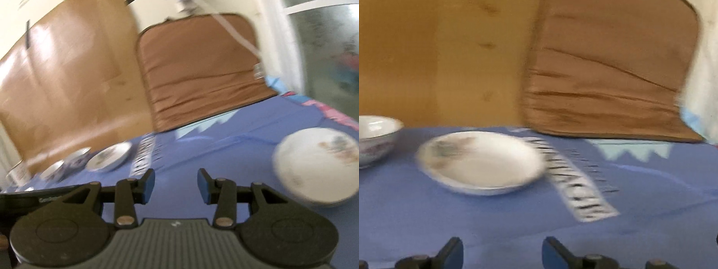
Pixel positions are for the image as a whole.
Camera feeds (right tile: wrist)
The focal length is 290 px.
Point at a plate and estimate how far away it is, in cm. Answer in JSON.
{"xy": [484, 163], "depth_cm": 30.0}
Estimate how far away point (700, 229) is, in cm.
22.9
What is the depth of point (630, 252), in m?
0.201
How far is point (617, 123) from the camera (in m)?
0.447
